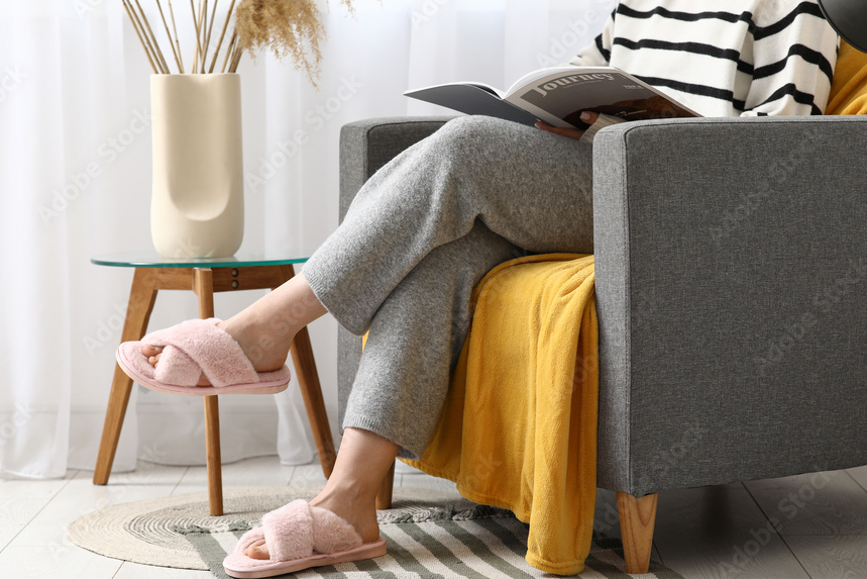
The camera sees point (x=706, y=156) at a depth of 206cm.
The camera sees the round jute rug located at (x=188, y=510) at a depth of 253cm.
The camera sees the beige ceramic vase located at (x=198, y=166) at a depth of 255cm.
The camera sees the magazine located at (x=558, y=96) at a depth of 225cm.
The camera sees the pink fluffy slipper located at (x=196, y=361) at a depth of 220cm.
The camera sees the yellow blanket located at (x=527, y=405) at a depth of 216cm.
